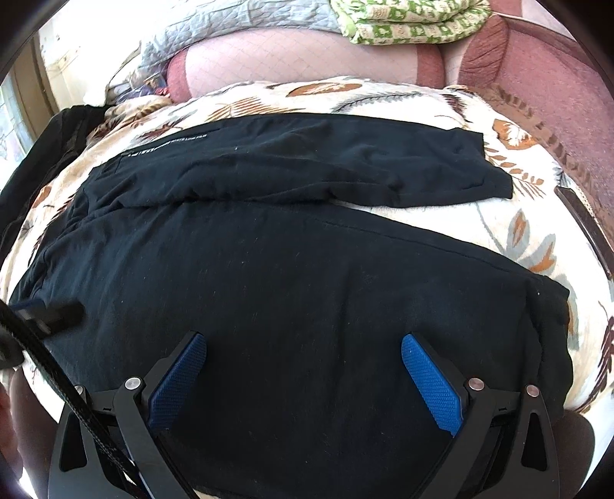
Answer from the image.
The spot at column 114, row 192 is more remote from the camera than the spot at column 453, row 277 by 6 cm.
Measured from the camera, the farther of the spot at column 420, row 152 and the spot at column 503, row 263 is the spot at column 420, row 152.
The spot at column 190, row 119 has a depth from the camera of 33 cm.
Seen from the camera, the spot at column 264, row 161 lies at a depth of 16 cm.
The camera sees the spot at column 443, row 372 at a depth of 7 cm.
